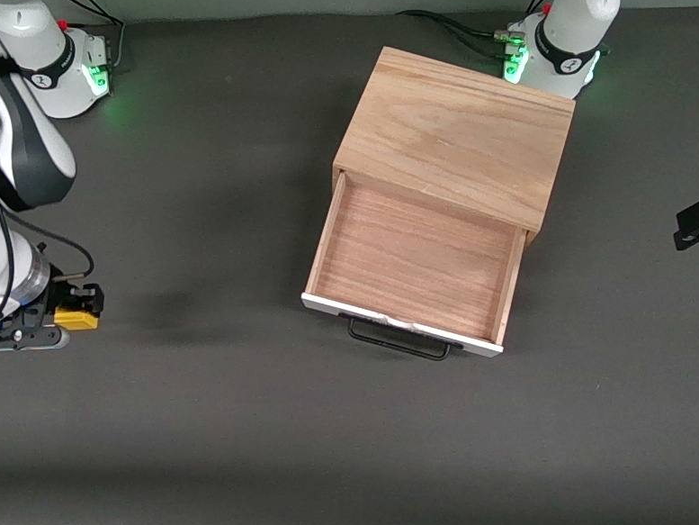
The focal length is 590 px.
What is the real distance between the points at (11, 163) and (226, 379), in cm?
54.7
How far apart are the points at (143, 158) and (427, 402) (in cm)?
74.5
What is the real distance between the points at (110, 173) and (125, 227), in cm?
13.0
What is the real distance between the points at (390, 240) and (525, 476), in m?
0.451
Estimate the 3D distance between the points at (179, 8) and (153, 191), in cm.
45.8
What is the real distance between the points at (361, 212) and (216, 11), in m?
0.659
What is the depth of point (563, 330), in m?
1.058
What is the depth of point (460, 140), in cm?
96.2
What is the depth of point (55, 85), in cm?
118.5
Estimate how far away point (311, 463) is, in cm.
99.8
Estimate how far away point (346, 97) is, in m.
1.242
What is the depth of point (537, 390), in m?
1.021
